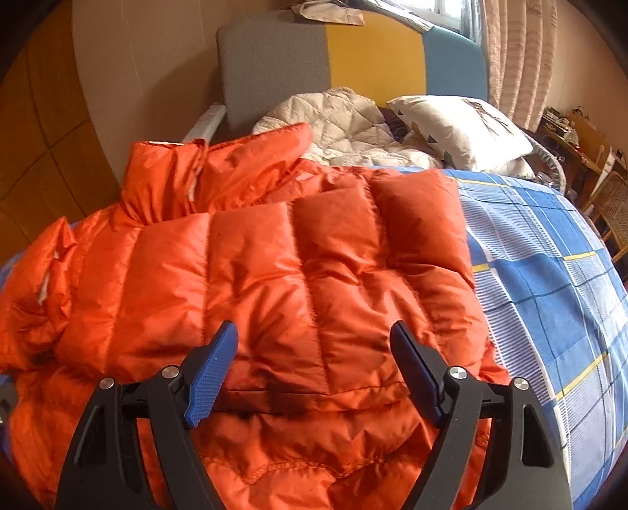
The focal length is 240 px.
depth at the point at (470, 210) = 0.24 m.
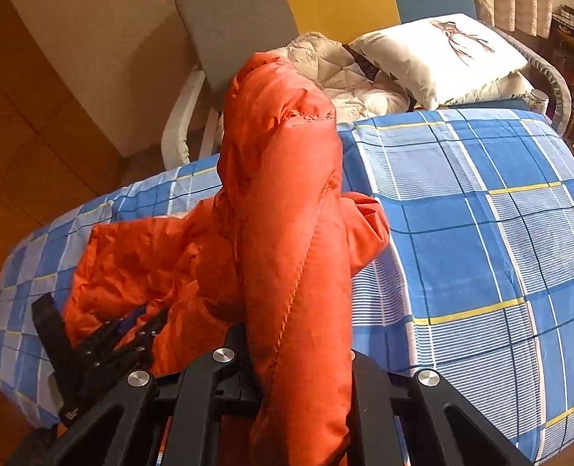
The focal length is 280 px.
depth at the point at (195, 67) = 0.89 m.
